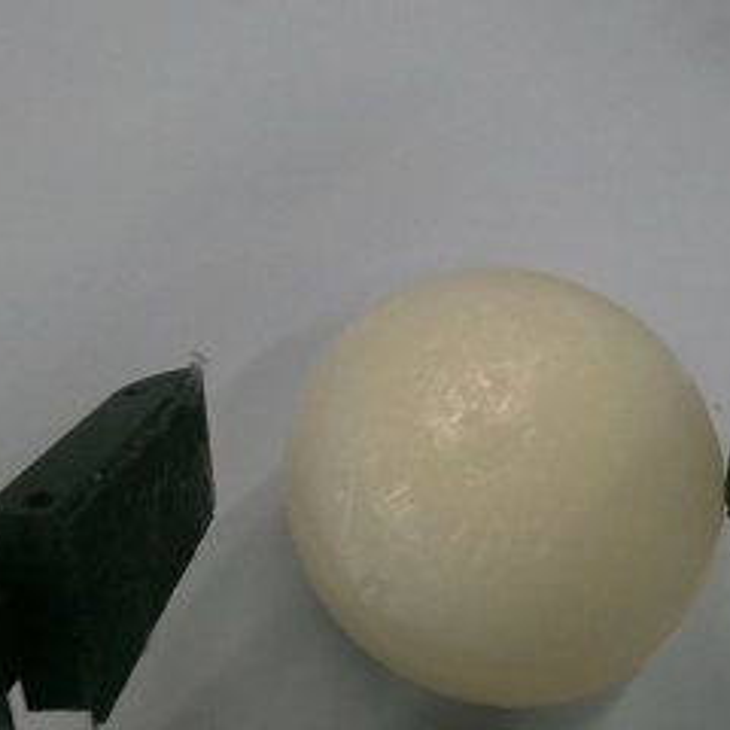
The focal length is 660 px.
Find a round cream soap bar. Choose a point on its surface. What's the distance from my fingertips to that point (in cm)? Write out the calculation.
Where the fingertips would meet: at (458, 409), depth ≈ 11.4 cm
Round cream soap bar: at (506, 463), depth ≈ 9.3 cm
Forward = object depth − fingertip depth = 9.3 − 11.4 = -2.1 cm
Right of the fingertips ≈ 0.5 cm
Down from the fingertips ≈ 0.6 cm
Straight-line distance = √(forward² + right² + down²) = √((-2.1)² + 0.5² + 0.6²) = 2.2 cm
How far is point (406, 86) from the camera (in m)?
0.177
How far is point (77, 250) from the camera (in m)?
0.149
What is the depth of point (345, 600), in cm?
9.0
